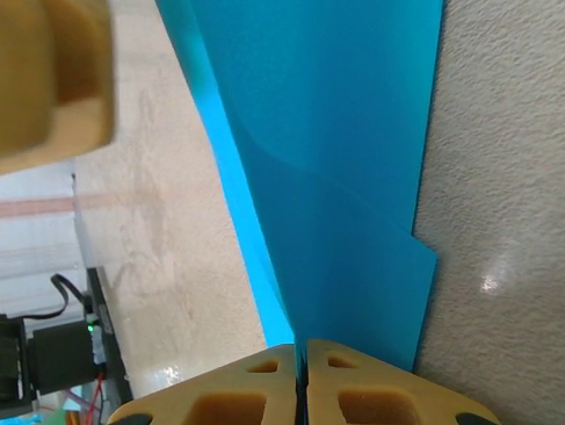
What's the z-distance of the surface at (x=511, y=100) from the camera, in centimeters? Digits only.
5.9
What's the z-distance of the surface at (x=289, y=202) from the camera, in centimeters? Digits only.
8.3
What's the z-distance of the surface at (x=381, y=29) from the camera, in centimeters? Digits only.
7.1
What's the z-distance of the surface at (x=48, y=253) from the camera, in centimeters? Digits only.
74.4
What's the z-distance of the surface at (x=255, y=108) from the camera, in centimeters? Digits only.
7.9
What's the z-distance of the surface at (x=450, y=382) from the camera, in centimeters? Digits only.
7.5
